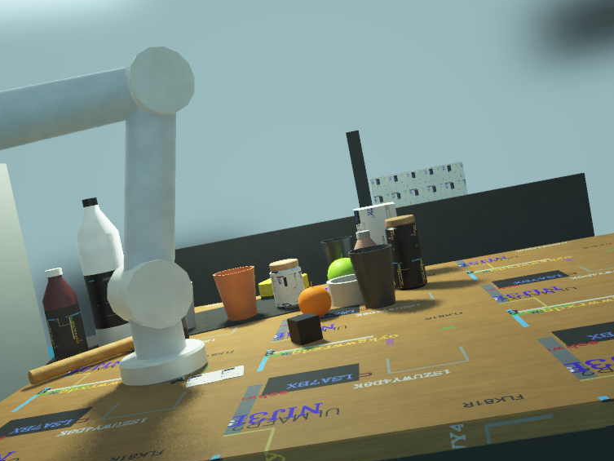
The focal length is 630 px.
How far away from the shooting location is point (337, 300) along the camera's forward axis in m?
1.282

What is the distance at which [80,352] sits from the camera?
123.2 cm

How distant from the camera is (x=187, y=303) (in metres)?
0.999

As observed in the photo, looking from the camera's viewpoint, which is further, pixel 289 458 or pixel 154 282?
pixel 154 282

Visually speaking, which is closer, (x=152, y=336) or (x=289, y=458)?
(x=289, y=458)

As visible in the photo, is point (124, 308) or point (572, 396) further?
point (124, 308)

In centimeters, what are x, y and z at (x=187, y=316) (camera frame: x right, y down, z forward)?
(-25.2, 18.3, 134.0)

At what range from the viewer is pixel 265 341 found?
111.3 centimetres

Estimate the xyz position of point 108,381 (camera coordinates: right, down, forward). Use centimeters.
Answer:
(-33.0, 25.0, 104.9)

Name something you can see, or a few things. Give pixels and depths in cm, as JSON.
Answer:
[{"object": "jar", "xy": [286, 282], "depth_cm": 134.8}, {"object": "cup", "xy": [374, 275], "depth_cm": 118.8}, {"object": "cube", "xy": [305, 329], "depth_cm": 103.9}]

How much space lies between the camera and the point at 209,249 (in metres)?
1.917

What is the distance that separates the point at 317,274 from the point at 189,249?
0.397 m

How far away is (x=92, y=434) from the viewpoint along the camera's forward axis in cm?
80.0

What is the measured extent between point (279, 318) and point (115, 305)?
0.371 metres

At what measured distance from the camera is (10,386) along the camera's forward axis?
1.491 m

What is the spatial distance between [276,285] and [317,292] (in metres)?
0.178

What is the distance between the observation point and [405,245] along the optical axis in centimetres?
130.2

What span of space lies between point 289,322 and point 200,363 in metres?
0.160
